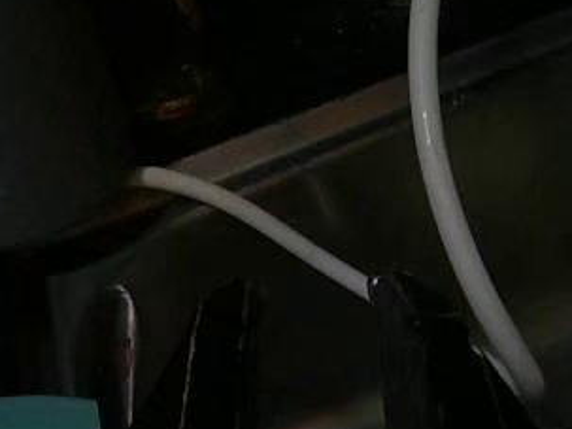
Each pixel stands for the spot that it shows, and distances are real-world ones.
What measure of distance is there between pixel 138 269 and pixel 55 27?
0.12 meters

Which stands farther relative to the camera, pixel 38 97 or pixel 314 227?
pixel 314 227

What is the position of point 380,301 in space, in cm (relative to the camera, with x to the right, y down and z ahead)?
(1.3, 1.2, 10.3)

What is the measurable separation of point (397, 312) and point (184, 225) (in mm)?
276

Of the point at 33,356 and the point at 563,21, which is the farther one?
the point at 563,21

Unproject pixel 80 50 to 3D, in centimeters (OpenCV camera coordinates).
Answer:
(-8.2, -6.6, 30.5)

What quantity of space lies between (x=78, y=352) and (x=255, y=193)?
0.371 feet

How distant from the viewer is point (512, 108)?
0.40 m

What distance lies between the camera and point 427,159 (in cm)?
26.6

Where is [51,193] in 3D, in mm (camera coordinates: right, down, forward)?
(-95, -8, 310)

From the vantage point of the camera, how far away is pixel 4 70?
0.28m

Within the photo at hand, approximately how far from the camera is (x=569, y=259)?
1.490ft

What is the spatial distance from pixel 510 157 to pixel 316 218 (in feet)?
0.37

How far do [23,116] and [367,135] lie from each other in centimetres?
16.7

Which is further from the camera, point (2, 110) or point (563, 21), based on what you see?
point (563, 21)

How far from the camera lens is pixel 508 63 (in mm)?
394

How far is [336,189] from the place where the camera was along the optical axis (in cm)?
38.3

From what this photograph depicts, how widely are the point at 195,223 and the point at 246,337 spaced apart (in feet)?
0.91

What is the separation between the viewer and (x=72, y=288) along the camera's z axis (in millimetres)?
338

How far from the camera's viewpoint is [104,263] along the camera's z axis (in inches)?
13.74

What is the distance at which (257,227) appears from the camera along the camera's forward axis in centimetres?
36.0
